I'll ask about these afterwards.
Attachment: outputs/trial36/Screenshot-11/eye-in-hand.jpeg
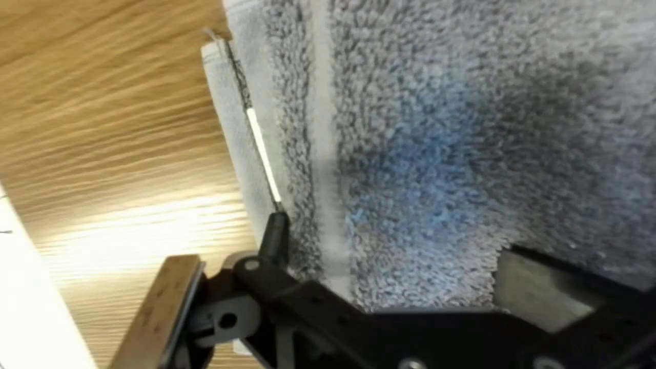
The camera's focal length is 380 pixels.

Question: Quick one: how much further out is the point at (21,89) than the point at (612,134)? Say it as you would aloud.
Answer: Seventy-eight millimetres.

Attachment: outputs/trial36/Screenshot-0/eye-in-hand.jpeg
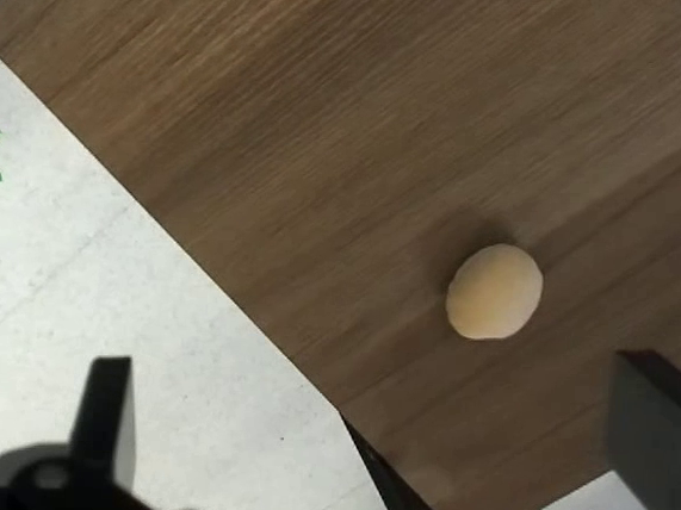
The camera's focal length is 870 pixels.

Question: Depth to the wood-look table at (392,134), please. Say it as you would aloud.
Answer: Four hundred sixty-three millimetres.

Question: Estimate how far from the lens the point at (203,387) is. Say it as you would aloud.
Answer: One thousand three hundred eighty-seven millimetres.

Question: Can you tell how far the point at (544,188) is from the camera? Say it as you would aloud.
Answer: Four hundred eighty-five millimetres.

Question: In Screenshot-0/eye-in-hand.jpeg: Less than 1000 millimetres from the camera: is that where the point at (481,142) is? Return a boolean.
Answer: True

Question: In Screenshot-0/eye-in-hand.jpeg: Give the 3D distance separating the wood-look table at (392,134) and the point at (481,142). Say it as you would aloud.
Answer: Forty-six millimetres.

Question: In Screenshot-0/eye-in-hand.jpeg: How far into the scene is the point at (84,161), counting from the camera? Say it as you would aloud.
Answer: One thousand one hundred eighty-five millimetres.

